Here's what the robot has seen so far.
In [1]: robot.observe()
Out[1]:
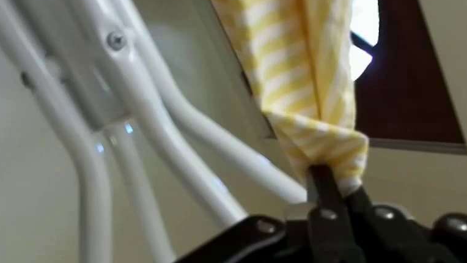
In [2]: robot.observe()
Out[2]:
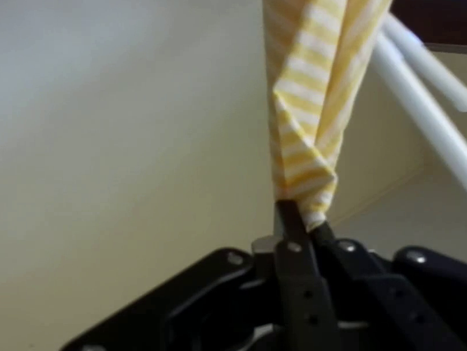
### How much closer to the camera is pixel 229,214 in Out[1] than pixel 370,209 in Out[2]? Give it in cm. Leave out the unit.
167.3

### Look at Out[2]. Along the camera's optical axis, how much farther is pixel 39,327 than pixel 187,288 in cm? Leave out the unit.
149.8

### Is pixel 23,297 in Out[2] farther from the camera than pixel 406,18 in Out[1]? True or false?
True

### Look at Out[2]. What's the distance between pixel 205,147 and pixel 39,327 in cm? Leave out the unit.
93.6

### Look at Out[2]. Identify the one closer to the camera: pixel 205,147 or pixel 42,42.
pixel 42,42

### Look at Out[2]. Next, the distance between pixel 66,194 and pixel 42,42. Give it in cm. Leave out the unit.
52.8

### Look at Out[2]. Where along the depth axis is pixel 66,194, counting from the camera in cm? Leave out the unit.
152.8

